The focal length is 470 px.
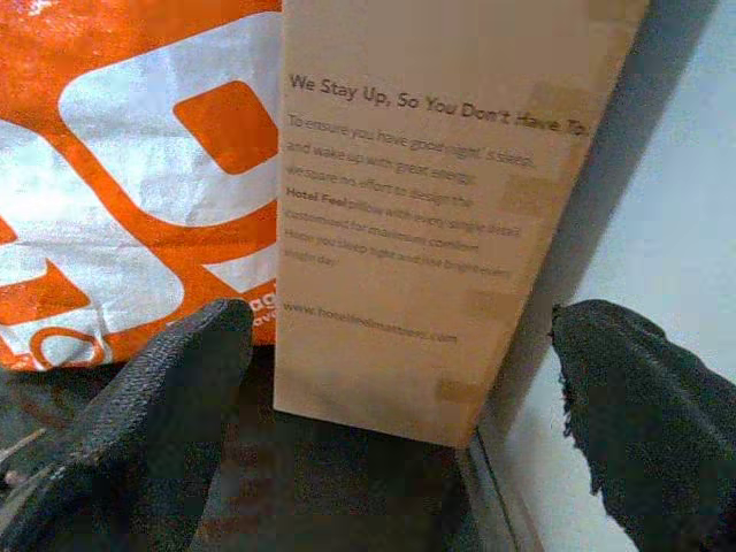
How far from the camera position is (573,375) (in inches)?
3.73

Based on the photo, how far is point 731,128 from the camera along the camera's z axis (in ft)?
0.73

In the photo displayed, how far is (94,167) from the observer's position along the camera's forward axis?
0.980 feet

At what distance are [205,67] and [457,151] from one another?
0.16m

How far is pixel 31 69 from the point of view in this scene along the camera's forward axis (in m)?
0.27

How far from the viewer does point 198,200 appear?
317 mm

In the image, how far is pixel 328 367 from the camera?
0.35 meters

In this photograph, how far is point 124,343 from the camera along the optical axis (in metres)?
0.38

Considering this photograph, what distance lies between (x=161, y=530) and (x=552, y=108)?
0.729 ft

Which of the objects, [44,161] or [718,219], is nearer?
[718,219]

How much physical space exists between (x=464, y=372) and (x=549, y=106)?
0.18m

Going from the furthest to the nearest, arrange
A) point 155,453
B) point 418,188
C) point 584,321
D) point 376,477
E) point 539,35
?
point 376,477
point 418,188
point 539,35
point 584,321
point 155,453

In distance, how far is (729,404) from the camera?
0.208 feet

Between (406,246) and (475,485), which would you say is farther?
(475,485)

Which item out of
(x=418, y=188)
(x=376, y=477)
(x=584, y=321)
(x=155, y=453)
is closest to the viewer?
(x=155, y=453)

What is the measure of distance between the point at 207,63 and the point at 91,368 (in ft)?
0.95

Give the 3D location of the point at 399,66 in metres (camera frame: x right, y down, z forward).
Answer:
(0.015, -0.097, 0.219)

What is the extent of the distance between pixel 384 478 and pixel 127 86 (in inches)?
12.95

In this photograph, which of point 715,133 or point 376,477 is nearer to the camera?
point 715,133

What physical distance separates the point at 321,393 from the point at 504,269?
18.0 cm

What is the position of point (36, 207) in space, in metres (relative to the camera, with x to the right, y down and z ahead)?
(-0.222, -0.043, 0.311)

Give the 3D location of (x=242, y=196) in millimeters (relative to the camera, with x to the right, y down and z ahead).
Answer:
(-87, -52, 323)

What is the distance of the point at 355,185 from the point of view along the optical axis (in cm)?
25.6
